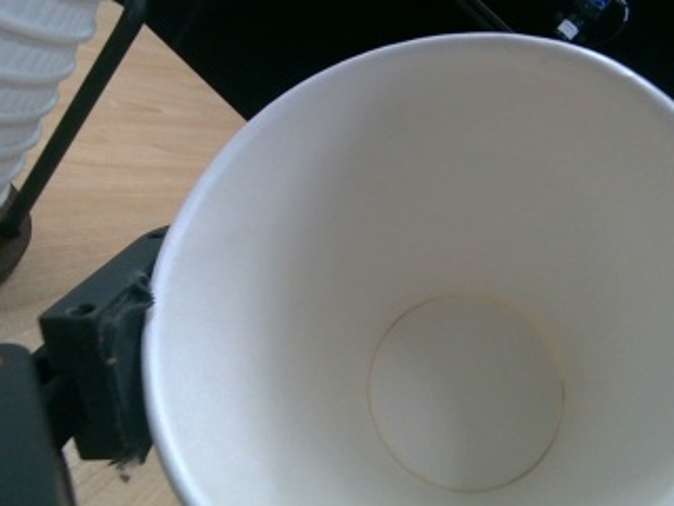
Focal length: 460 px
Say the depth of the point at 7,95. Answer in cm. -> It's about 13.9 cm away.
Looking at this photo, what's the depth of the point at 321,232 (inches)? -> Its depth is about 3.8 in.
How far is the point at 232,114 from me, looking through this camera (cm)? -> I'd estimate 55.0 cm.
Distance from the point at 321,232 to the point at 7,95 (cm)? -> Straight line: 10.8 cm.
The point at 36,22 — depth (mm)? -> The point at 36,22 sits about 128 mm away.
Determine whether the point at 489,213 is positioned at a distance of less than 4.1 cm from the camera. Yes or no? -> No.
